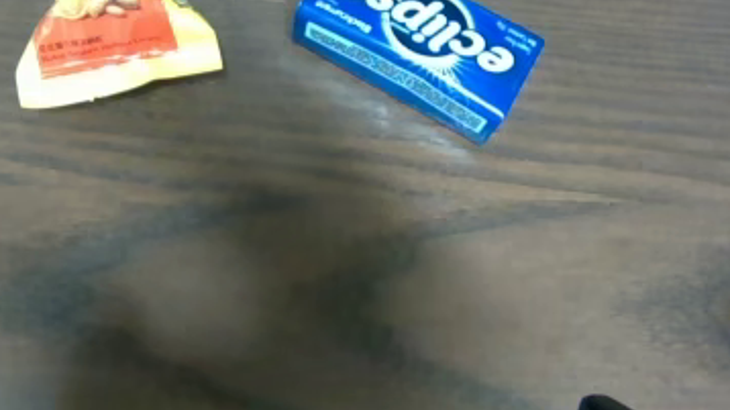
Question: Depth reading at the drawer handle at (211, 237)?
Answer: I don't see the drawer handle anywhere in the frame.

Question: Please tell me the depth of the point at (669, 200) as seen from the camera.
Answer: 24.1 cm or so.

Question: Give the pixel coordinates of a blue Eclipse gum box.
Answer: (419, 37)

